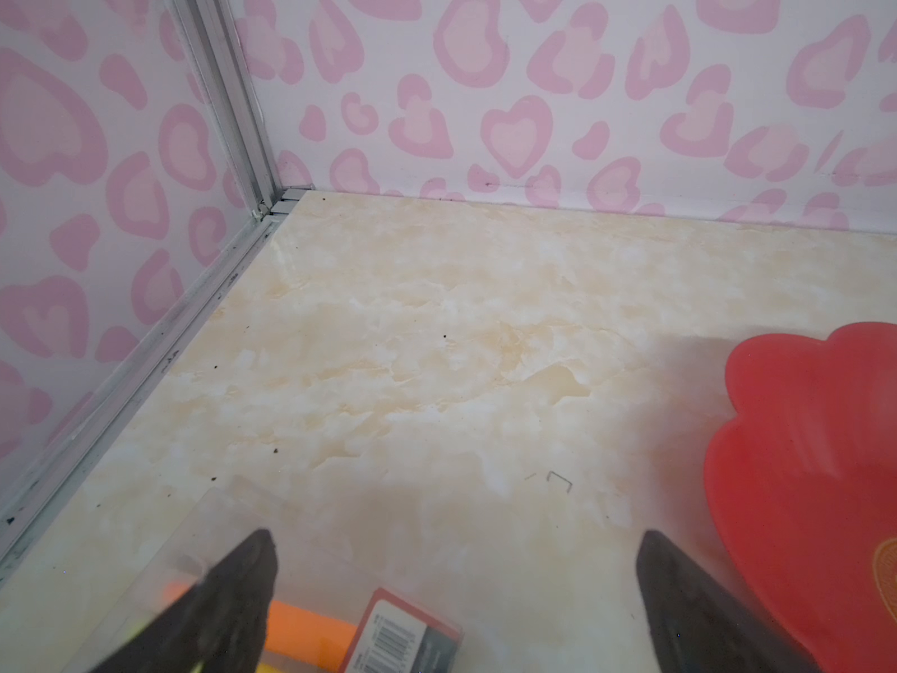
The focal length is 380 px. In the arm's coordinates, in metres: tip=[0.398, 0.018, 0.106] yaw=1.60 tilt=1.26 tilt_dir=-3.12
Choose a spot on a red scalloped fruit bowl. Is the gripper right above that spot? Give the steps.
Red scalloped fruit bowl: at (857, 456)
Going straight down, the gripper lands at: (446, 627)
Gap right in the picture ≈ 0.234 m
Gap up in the picture ≈ 0.072 m
Picture right, in the arm's axes = (cos(yaw), sin(yaw)) = (cos(1.60), sin(1.60)) = (-0.029, 1.000)
Picture up, in the arm's axes = (-sin(yaw), cos(yaw)) = (-1.000, -0.029)
Move = gap right × picture right + gap up × picture up = 0.234 × (-0.029, 1.000) + 0.072 × (-1.000, -0.029) = (-0.079, 0.232) m
New position = tip + move = (0.398, 0.018) + (-0.079, 0.232) = (0.319, 0.250) m
Distance to move = √((-0.079)² + 0.232²) = 0.245 m
Lined up (within 0.02 m)? 0.245 ≥ 0.02, so no
